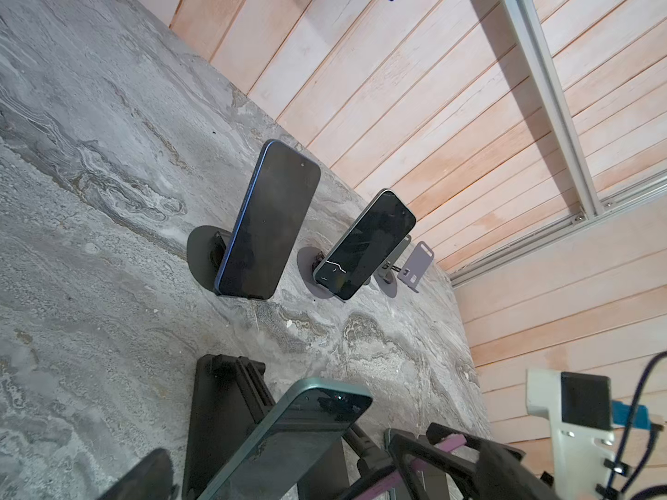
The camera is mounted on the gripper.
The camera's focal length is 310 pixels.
How far to the side of the end effector does the blue phone at (284, 181) lie?
Left: 1.5 in.

Along the approach axis only, how far from the fingertips to the blue phone at (284, 181)?
9.2 in.

left or right of the jaws: the black folding stand at (232, 402)
Left.

Please report the distance between the fingertips and the round-based stand at (204, 252).
11.3 in.

Tell me whether the jaws would still fall short of the black folding stand at (232, 402) once pushed 14 in along their axis.
No.

